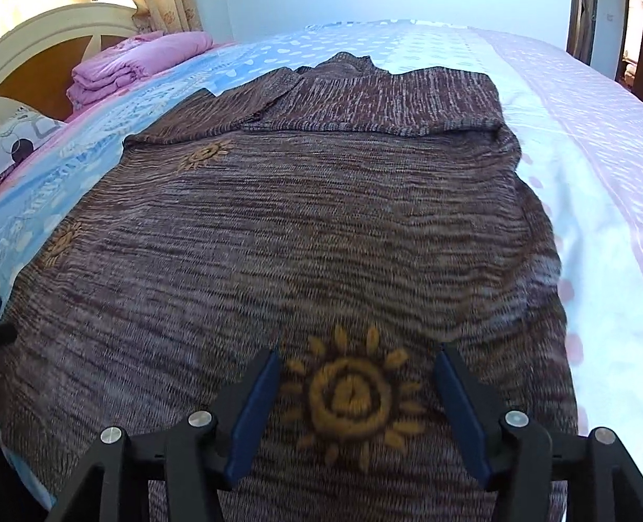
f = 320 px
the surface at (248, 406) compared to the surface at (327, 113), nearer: the surface at (248, 406)
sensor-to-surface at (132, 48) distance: 97 centimeters
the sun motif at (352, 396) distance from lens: 11 centimeters
